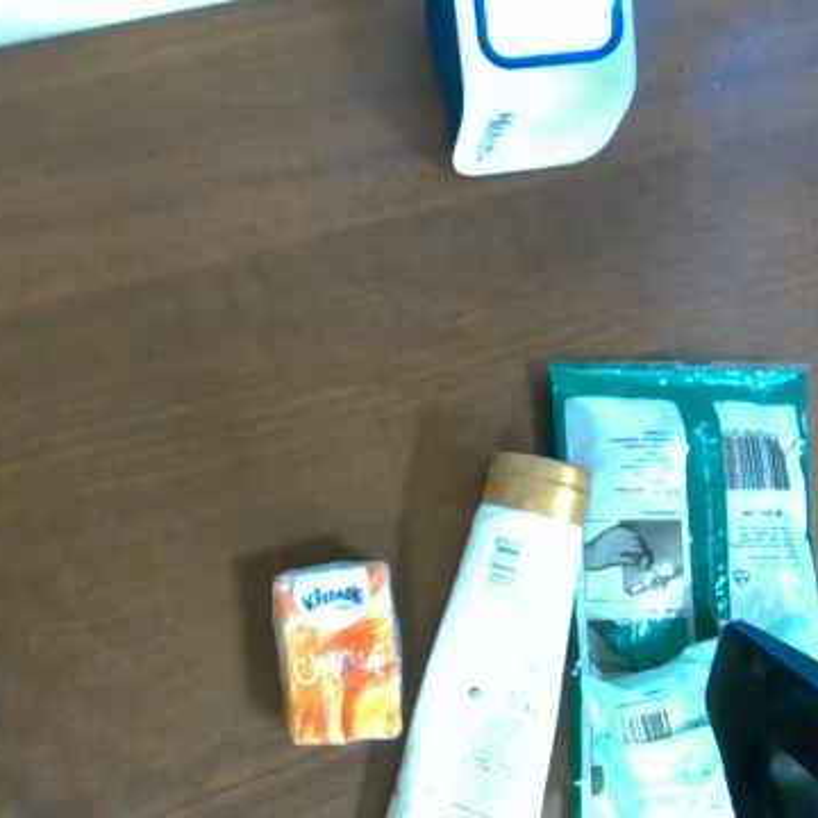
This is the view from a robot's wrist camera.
Q: Length of the orange box (longest side) (centimeters)?
A: around 7.7 centimeters
Q: Looking at the orange box, how wide is it (centimeters)?
A: 5.4 centimeters wide.
Q: What distance is the orange box from the camera at (centimeters)?
A: Somewhere near 33.6 centimeters.
